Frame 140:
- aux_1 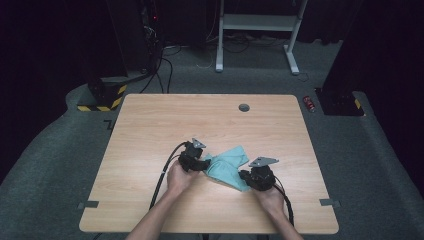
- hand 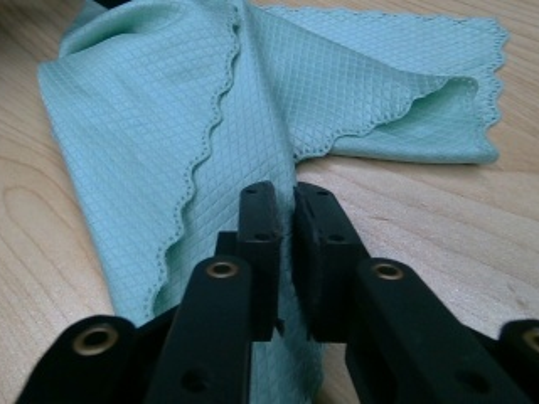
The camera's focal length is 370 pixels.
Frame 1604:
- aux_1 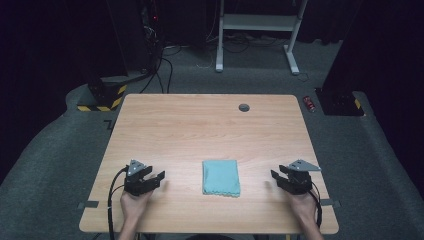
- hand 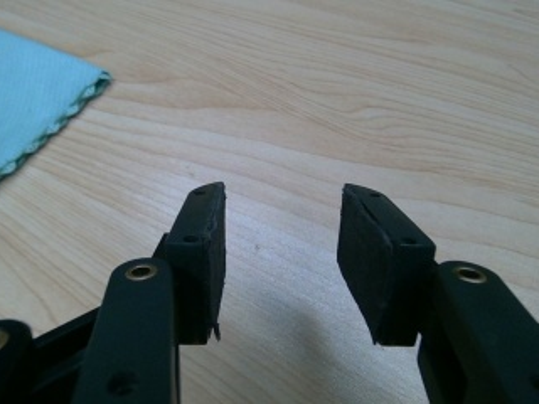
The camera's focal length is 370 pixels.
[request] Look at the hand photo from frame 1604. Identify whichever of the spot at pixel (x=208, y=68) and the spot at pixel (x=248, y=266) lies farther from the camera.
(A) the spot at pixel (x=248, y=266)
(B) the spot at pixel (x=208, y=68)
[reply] (B) the spot at pixel (x=208, y=68)
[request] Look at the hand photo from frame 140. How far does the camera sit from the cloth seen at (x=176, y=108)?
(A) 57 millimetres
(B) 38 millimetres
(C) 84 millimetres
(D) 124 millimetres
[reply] (D) 124 millimetres
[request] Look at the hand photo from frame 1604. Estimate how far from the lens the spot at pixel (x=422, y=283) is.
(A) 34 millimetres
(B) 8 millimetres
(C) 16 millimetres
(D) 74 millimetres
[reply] (D) 74 millimetres
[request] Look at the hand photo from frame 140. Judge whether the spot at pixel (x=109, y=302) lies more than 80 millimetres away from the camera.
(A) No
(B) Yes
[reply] (B) Yes
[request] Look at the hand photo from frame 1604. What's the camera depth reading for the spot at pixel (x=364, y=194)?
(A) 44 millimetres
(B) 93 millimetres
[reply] (B) 93 millimetres
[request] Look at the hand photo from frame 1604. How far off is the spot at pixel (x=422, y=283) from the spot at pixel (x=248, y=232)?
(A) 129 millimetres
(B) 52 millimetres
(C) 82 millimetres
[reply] (C) 82 millimetres
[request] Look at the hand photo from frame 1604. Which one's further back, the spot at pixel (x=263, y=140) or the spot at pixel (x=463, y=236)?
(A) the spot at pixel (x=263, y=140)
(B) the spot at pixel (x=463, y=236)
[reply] (A) the spot at pixel (x=263, y=140)
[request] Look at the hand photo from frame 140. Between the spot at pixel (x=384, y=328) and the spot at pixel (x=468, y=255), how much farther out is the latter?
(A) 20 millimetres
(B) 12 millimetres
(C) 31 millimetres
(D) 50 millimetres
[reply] (D) 50 millimetres
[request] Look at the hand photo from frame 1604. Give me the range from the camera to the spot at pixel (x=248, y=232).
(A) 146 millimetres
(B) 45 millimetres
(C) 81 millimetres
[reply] (A) 146 millimetres
